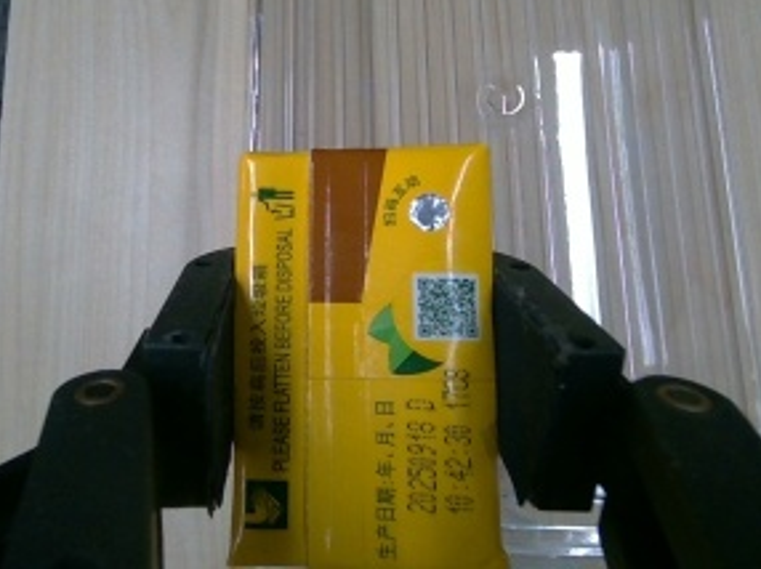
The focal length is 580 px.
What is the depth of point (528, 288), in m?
0.074
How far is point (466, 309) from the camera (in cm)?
7.3
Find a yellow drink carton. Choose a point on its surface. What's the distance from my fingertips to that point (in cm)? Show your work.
Where the fingertips would meet: at (343, 283), depth ≈ 11.2 cm
Yellow drink carton: at (360, 360), depth ≈ 7.2 cm
Ahead = object depth - fingertip depth = 7.2 - 11.2 = -4.0 cm
Right of the fingertips ≈ -0.1 cm
Down from the fingertips ≈ 0.7 cm
Straight-line distance = sqrt(ahead^2 + right^2 + down^2) = sqrt((-4.0)^2 + (-0.1)^2 + 0.7^2) = 4.1 cm
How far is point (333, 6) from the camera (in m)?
0.223
